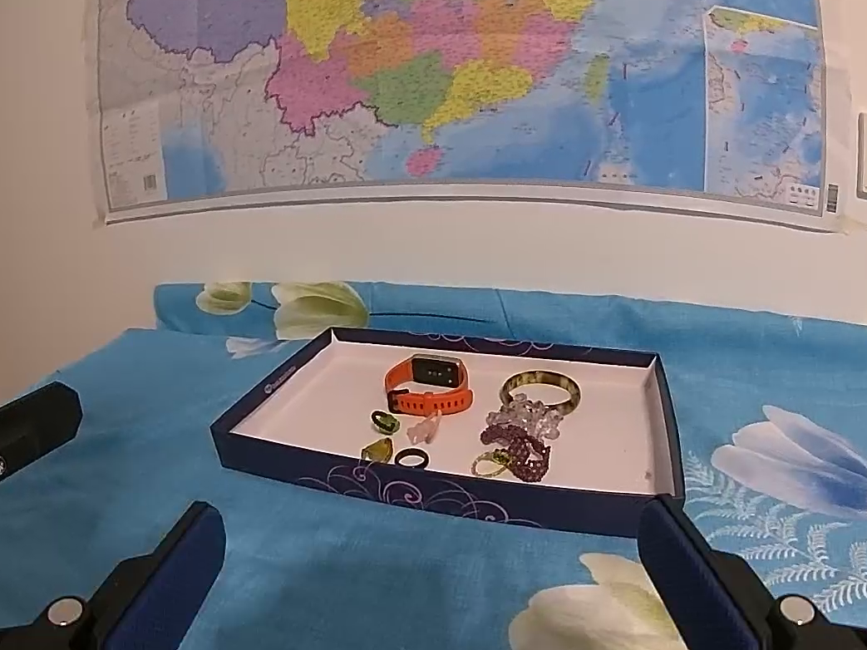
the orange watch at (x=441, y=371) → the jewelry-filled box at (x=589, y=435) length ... 133 mm
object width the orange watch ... 67 mm
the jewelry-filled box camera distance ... 349 mm
